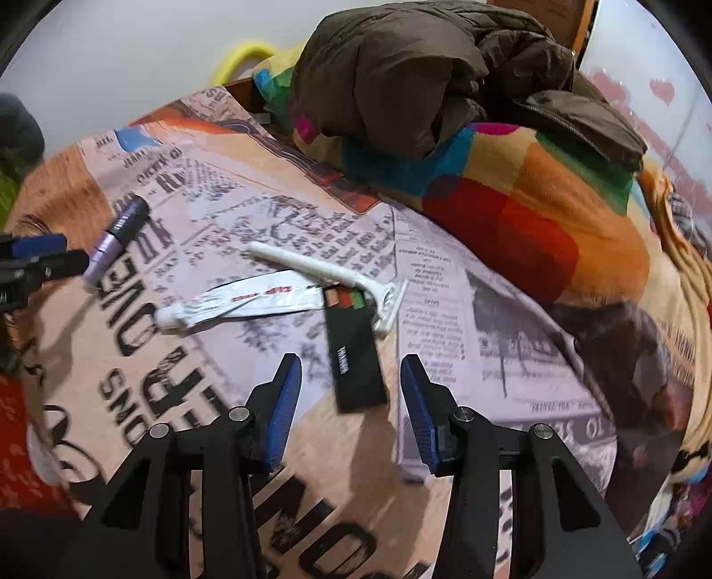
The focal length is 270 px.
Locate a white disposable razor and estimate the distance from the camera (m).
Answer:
[329, 276], 0.160 m

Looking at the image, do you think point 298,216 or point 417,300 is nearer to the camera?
point 417,300

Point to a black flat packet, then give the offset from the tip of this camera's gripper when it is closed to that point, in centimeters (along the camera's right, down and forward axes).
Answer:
[356,356], offset (0.3, -0.4, 1.4)

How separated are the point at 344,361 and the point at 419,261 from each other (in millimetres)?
91

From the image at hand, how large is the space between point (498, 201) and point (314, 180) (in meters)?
0.18

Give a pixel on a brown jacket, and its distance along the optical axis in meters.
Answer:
[423,67], 0.136 meters

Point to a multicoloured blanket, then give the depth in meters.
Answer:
(534, 200), 0.209 meters

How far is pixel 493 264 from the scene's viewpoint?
24.4 centimetres

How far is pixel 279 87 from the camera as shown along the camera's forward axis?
0.42 metres

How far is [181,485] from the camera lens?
0.175ft

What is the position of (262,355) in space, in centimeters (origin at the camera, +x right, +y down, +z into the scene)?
(-4.6, 3.3, 14.3)

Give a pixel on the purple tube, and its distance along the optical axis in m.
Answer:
(118, 238), 0.161 m

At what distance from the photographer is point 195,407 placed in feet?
0.40

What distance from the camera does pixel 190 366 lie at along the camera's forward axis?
0.437 feet

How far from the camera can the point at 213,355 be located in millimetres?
139

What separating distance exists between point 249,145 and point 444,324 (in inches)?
11.08

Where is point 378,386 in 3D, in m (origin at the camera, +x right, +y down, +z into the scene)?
(0.015, 0.047, 0.133)

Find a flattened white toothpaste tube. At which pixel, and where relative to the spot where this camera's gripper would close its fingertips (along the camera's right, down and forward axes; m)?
[240, 303], offset (-0.064, -0.031, 0.024)

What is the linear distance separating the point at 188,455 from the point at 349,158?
0.35 metres

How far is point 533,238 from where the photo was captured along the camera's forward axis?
0.21 m

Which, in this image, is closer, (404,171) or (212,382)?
(212,382)

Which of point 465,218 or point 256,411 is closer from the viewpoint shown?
point 256,411

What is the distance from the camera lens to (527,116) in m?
0.21
